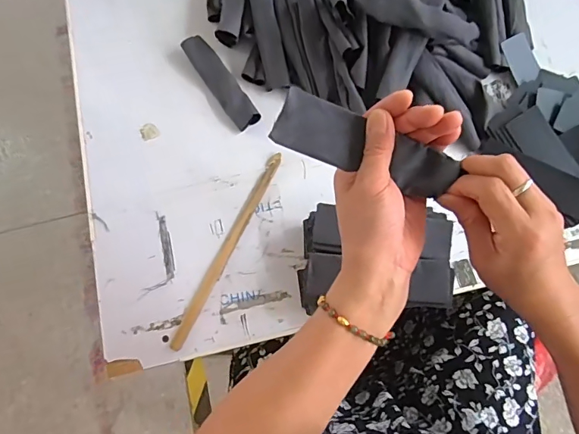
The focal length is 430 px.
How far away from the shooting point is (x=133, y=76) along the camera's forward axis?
623 mm

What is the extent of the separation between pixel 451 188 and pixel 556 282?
0.335ft

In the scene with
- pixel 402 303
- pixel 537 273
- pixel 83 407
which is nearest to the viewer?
pixel 537 273

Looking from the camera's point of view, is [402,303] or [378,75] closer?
[402,303]

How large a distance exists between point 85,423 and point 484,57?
1.30m

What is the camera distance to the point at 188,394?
4.036ft

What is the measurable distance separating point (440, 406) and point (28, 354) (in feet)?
4.12

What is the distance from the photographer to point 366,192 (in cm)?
31.3

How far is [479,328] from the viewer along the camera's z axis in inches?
22.46

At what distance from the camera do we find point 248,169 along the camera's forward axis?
569 mm

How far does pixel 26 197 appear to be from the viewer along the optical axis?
61.20 inches

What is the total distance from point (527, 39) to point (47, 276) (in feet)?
4.87

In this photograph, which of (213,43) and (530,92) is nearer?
(530,92)

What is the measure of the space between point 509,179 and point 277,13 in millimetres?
415

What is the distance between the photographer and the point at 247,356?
1.826 feet

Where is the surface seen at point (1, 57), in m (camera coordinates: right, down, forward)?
(-1.174, -0.649, 1.868)

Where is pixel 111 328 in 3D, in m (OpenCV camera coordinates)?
(-0.208, 0.133, 0.516)

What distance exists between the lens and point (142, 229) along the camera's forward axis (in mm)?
551

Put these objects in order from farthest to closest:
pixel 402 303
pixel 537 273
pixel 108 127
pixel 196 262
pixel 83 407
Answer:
pixel 83 407, pixel 108 127, pixel 196 262, pixel 402 303, pixel 537 273

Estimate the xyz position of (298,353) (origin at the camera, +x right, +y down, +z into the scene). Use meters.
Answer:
(0.008, 0.103, 0.320)

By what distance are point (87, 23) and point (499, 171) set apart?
610mm

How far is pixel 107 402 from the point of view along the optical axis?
3.992ft
